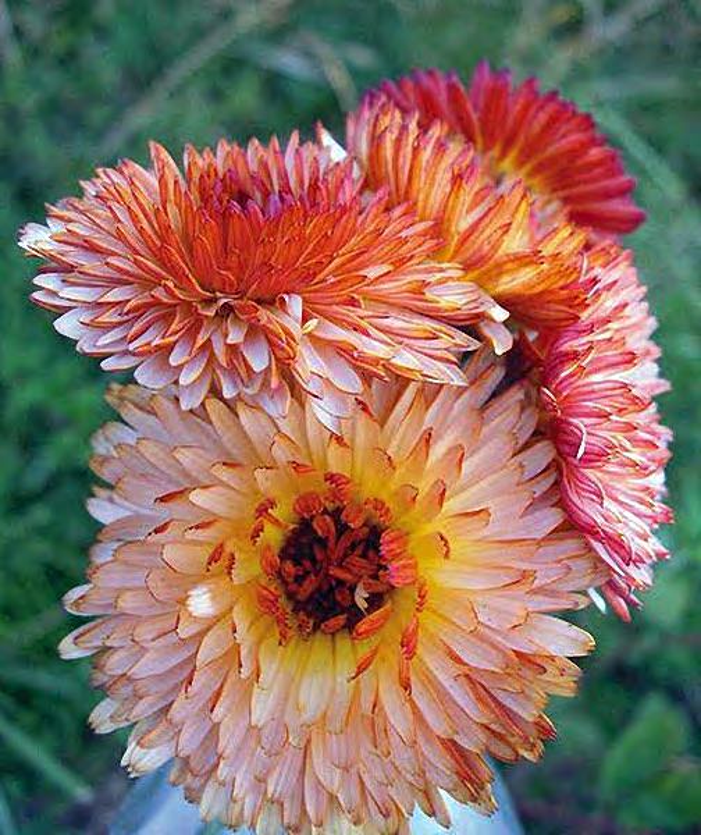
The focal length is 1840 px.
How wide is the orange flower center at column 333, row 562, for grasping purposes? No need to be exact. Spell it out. Two centimetres
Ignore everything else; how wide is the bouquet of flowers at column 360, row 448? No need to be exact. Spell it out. Eight centimetres
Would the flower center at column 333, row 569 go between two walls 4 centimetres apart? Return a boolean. True
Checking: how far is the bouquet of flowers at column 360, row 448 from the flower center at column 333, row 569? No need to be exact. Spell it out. Two centimetres
